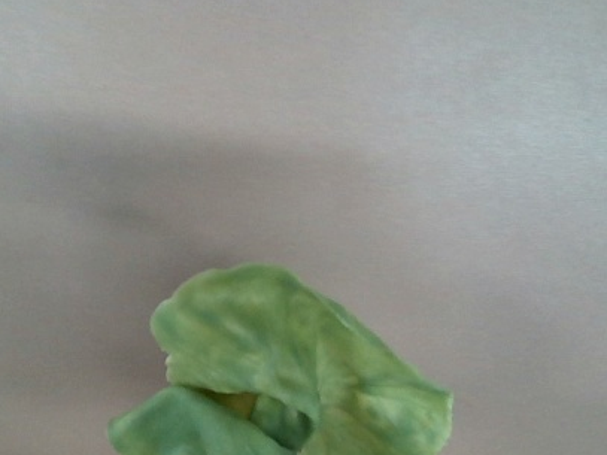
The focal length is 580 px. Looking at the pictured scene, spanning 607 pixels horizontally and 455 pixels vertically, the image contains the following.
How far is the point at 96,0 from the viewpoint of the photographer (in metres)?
0.25

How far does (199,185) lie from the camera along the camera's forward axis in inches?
10.26

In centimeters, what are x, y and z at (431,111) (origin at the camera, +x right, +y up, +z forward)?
(5.4, 4.9, 25.1)

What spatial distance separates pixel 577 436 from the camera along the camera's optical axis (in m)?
0.27

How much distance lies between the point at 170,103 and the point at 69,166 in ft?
0.18

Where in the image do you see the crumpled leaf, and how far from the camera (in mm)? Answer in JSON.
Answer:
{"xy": [284, 397], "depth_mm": 142}

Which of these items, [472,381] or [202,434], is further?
[472,381]

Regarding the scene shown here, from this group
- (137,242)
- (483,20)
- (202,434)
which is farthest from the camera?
(137,242)

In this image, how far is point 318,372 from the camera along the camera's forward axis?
14.3cm

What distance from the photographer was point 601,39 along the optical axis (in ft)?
0.80

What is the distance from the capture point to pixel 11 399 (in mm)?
281

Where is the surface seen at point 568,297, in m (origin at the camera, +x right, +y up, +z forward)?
(0.117, -0.031, 0.258)

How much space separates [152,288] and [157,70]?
0.10 meters

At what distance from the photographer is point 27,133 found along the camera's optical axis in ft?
0.86

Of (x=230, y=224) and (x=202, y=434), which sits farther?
(x=230, y=224)

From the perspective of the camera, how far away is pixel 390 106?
0.25 m

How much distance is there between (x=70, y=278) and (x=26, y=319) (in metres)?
0.03
